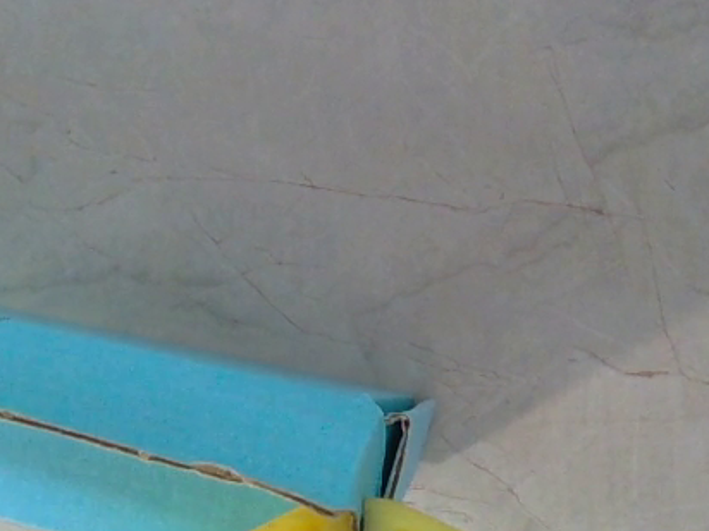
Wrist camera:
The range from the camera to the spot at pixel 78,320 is 0.247 meters.
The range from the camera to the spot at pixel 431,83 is 0.234 meters.
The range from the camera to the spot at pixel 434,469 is 0.221 meters.
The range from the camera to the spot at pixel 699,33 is 0.221 meters.
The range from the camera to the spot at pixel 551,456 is 0.216 meters.
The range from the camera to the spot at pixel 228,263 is 0.240 meters.
